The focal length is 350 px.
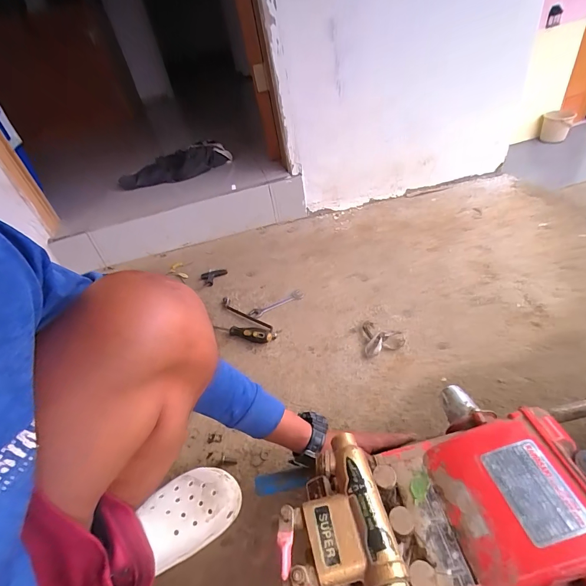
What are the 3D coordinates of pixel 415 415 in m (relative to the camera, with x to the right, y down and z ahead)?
(0.228, 0.229, 0.658)

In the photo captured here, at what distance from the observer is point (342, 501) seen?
11.79 inches

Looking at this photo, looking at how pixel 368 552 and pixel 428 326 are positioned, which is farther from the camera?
pixel 428 326

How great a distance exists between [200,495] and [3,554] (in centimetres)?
35.7

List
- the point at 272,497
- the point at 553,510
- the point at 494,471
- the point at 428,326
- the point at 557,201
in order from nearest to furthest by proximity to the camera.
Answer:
the point at 553,510, the point at 494,471, the point at 272,497, the point at 428,326, the point at 557,201

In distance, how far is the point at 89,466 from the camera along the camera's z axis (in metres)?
0.270

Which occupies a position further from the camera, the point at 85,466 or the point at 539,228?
the point at 539,228

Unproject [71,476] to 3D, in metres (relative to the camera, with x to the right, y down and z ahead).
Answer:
(-0.168, 0.139, 0.266)

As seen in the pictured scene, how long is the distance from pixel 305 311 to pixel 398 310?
0.232 metres

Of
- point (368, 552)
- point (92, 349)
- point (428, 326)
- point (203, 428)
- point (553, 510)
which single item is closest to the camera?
point (92, 349)

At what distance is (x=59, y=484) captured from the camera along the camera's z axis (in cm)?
26.4

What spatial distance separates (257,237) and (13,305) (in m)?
0.990

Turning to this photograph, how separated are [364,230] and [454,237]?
277mm

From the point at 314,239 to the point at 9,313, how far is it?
0.959m

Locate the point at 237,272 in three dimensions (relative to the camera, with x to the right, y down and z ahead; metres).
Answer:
(-0.168, -0.063, 1.064)

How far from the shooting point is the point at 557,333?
0.777 meters

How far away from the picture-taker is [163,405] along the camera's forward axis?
278 mm

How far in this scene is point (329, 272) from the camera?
102.4cm

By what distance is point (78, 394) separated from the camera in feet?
0.821

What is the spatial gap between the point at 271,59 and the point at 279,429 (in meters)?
0.947

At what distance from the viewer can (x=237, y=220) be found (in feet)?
4.164

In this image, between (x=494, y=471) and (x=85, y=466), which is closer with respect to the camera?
(x=85, y=466)

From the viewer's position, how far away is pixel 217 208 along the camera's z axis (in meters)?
1.262
